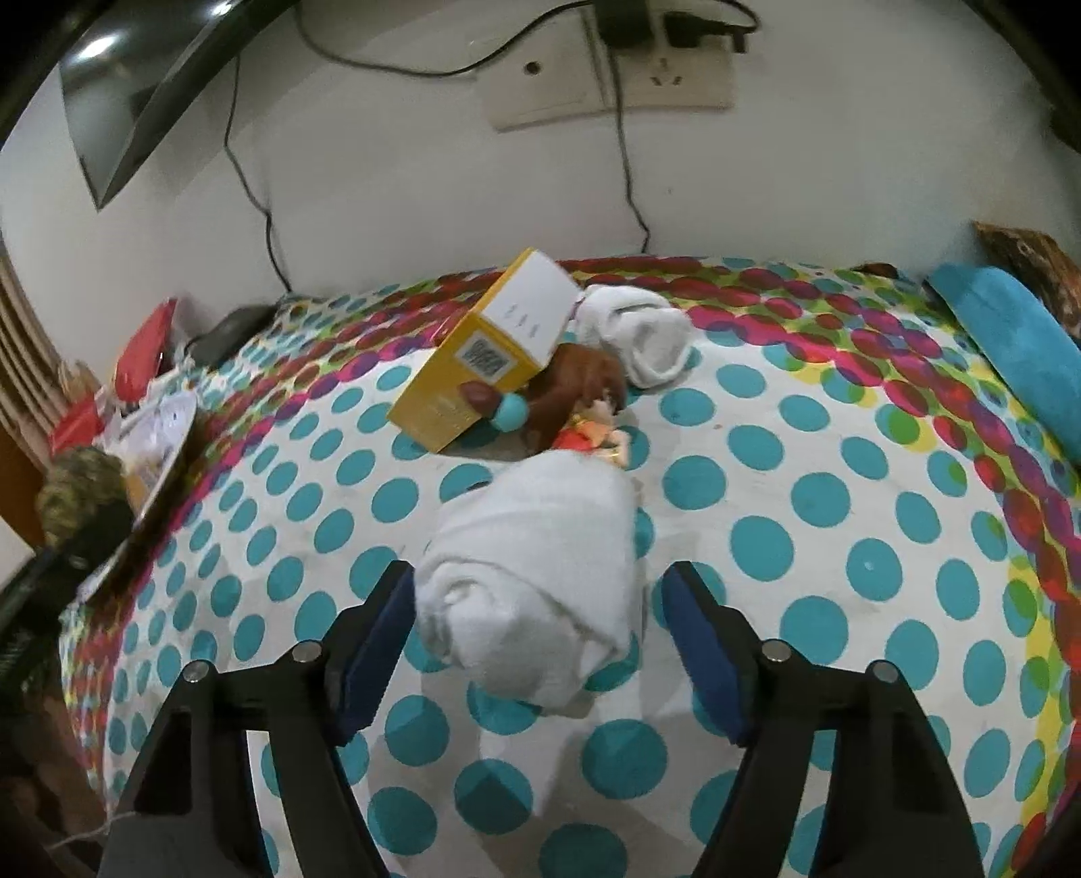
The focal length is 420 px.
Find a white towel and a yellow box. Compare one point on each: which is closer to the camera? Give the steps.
White towel: pixel (527, 565), depth ≈ 8.6 cm
Yellow box: pixel (508, 336), depth ≈ 12.3 cm
Compare the depths: 8.6 < 12.3
Closer: white towel
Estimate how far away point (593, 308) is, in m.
0.179
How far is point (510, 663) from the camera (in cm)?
8.0
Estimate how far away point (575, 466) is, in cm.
10.8
